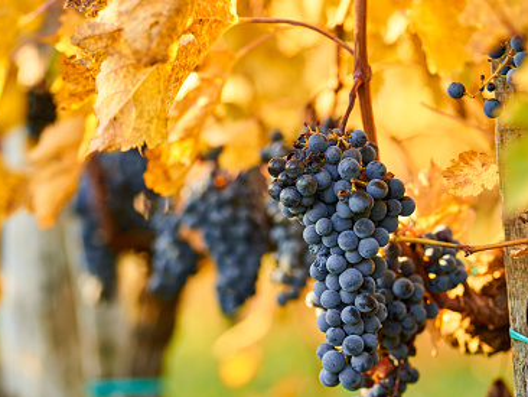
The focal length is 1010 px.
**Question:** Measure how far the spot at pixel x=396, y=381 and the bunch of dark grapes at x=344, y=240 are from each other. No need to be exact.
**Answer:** ~13 cm

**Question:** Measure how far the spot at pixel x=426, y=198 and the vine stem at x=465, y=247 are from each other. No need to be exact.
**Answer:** ~9 cm

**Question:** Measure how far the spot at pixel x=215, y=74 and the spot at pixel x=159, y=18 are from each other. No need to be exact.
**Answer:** ~20 cm

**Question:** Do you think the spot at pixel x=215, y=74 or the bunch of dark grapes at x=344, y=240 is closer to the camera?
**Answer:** the bunch of dark grapes at x=344, y=240

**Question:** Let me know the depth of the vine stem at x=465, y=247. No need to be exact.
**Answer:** ~66 cm

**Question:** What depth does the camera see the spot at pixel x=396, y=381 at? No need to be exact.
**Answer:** ~70 cm

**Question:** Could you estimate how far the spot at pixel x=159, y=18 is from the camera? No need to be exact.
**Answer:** ~58 cm

